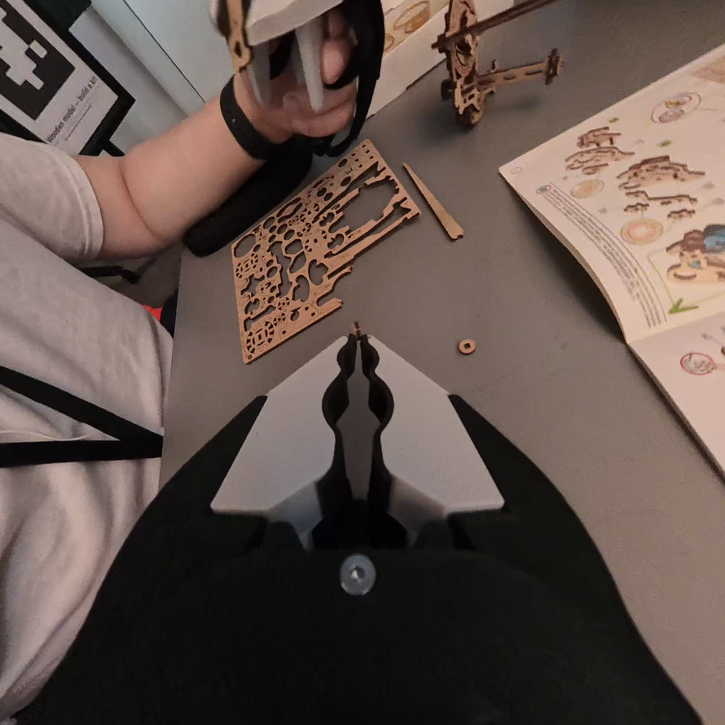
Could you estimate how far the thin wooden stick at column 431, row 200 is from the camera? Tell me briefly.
Estimated at 22.9 cm.

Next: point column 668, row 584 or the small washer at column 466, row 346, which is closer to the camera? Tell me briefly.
Point column 668, row 584, by the look of it.

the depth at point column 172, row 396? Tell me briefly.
Looks like 28.6 cm.

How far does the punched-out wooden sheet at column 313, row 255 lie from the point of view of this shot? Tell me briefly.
26.6 cm, roughly.

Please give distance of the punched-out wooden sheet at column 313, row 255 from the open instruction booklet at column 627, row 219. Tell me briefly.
20.9 cm or so.

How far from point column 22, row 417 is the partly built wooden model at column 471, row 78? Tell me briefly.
I get 39.3 cm.

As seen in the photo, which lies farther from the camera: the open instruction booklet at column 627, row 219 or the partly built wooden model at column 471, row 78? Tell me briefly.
The partly built wooden model lies farther out.

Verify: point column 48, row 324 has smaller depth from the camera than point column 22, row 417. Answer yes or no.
No

